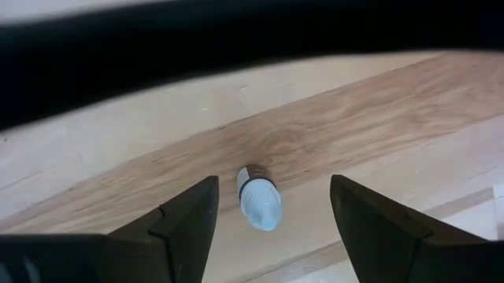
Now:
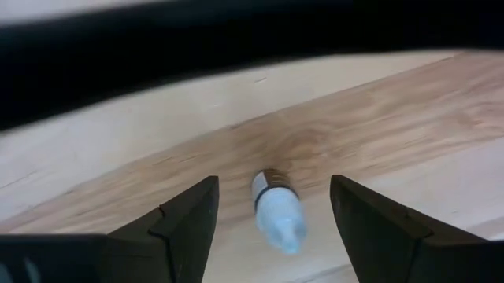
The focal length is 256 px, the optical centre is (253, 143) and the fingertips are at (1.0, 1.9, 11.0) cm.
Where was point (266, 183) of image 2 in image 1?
[248, 176]
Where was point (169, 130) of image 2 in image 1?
[163, 131]
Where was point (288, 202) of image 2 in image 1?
[267, 191]
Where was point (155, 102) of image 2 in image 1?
[150, 107]
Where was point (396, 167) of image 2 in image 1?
[361, 161]
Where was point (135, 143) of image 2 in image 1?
[132, 143]
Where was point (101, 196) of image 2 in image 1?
[101, 192]
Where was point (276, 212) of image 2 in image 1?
[257, 199]
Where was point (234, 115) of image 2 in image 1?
[220, 117]
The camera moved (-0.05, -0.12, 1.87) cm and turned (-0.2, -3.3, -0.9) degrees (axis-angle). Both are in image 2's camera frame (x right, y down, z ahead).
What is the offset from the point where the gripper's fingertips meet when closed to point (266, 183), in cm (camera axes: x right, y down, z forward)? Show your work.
Match in image 1: (248, 176)
Lens distortion: small
With the camera's turn undone = (248, 176) rotated by (0.2, 3.3, 0.9) degrees = (262, 175)
Shift in y = 175 - 183 = -8 px, too small to triangulate
Depth ≈ 11.5 cm
Right of the camera = (x - centre x) × depth / focal length = (266 - 253) × 11.5 / 256 = 0.6 cm
Down from the camera = (y - centre y) × depth / focal length = (183 - 143) × 11.5 / 256 = 1.8 cm
From the fingertips = (right, down, depth) - fingertips = (0.6, 1.8, 11.5) - (1.0, 1.9, 11.0) = (-0.4, -0.1, 0.5) cm
If I closed now, would that point be between the fingertips? maybe
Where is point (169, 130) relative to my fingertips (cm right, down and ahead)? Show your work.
Match in image 1: (163, 131)
Lens distortion: small
With the camera's turn undone = (163, 131) rotated by (0.2, 3.3, 0.9) degrees = (179, 129)
Shift in x = 179 - 169 = 10 px
Pixels from centre = 179 - 253 = -74 px
Depth = (focal length × move right - pixels from centre × move ahead) / shift = (256 × (-0.05) - (-74) × 1.87) / 10 = (-12.8 - (-138.38)) / 10 = 125.58 / 10 = 12.6 cm
Right of the camera = (x - centre x) × depth / focal length = (169 - 253) × 12.6 / 256 = -4.1 cm
Down from the camera = (y - centre y) × depth / focal length = (130 - 143) × 12.6 / 256 = -0.6 cm
From the fingertips = (right, down, depth) - fingertips = (-4.1, -0.6, 12.6) - (1.0, 1.9, 11.0) = (-5.1, -2.5, 1.6) cm
If I closed now, would that point be between the fingertips? no
